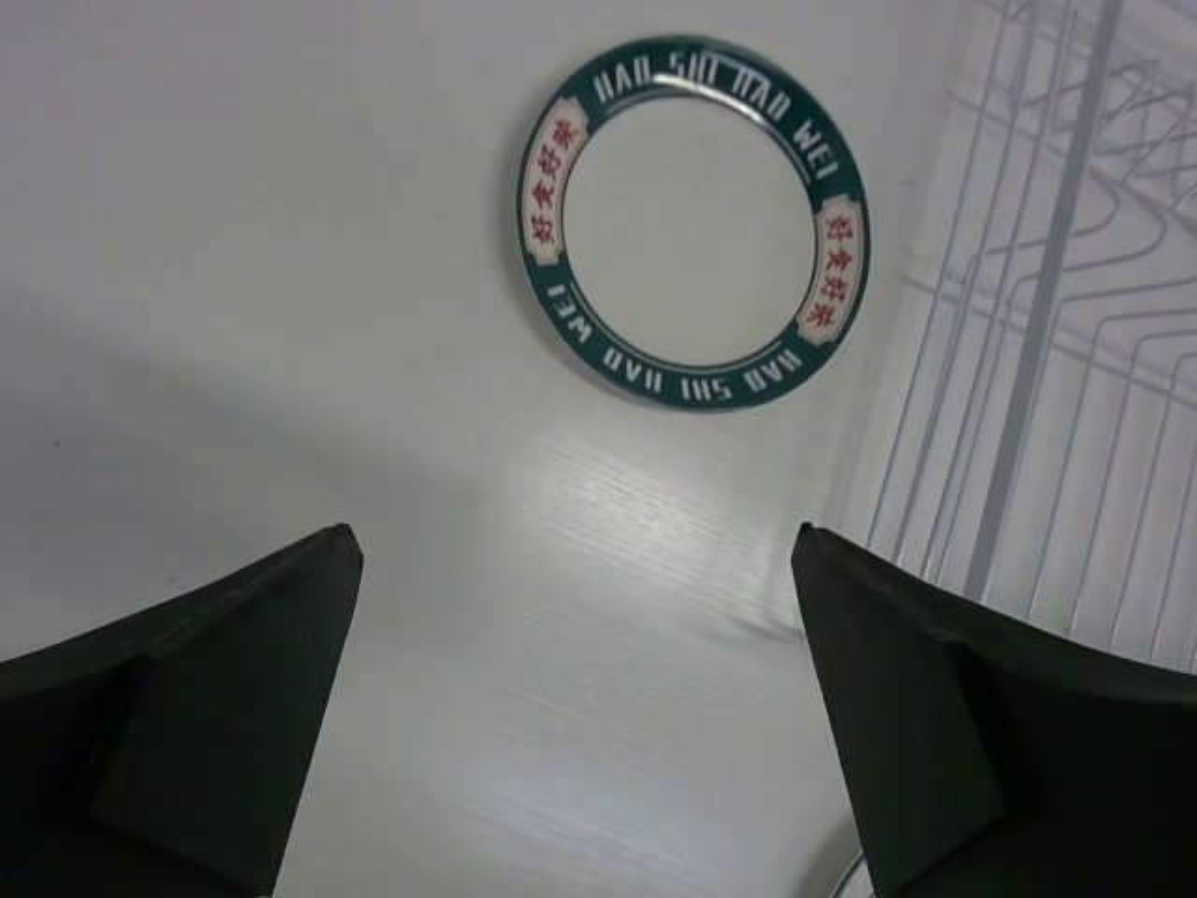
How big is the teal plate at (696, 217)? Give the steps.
Actual span ~ 17.9 cm
Edge pixels: (693, 38), (693, 408)
Span in the image = 408 - 38 = 370 px
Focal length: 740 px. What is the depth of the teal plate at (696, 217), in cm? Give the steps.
Depth = focal length * actual span / span in the image = 740 * 17.9 / 370 = 35.8 cm
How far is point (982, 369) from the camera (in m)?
0.404
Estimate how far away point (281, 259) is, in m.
0.310
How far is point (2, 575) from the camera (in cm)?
28.2
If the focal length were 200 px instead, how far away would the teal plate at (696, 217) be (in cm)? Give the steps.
Depth = focal length * actual span / span in the image = 200 * 17.9 / 370 = 9.7 cm
